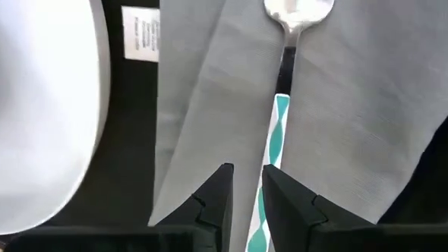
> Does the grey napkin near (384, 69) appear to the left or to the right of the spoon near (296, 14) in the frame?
right
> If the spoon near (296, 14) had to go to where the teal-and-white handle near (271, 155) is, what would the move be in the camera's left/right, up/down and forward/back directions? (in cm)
left 0.6 cm, down 6.1 cm, forward 2.6 cm
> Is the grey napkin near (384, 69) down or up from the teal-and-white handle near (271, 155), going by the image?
up
